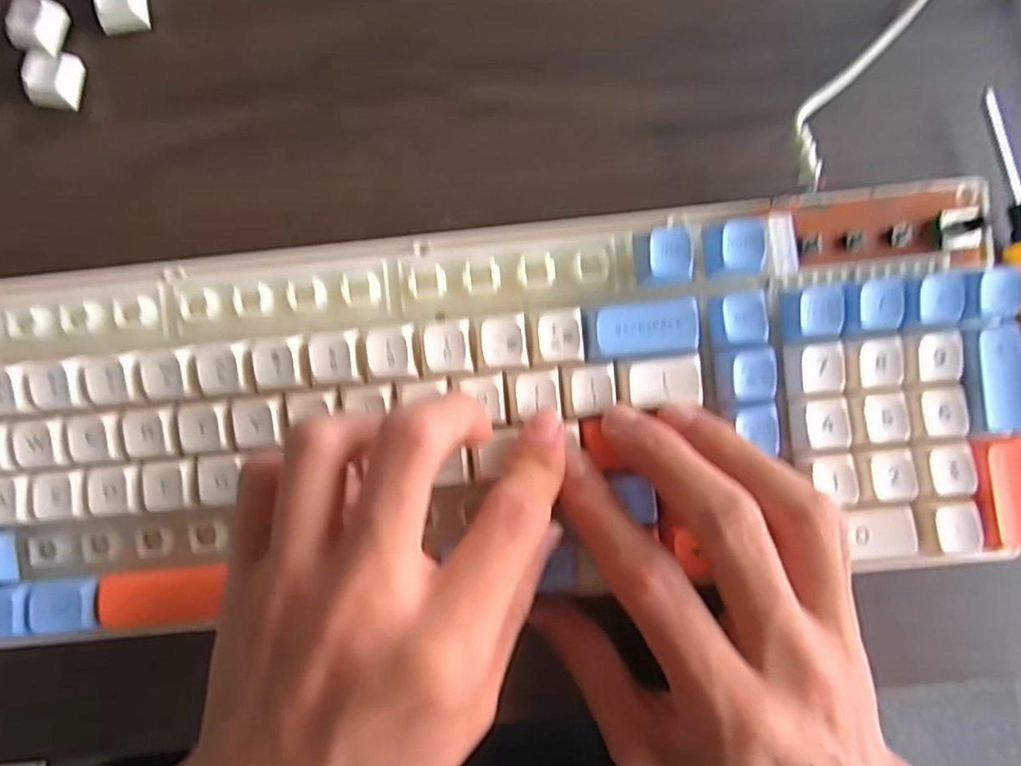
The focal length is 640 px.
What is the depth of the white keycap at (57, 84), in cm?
24.9
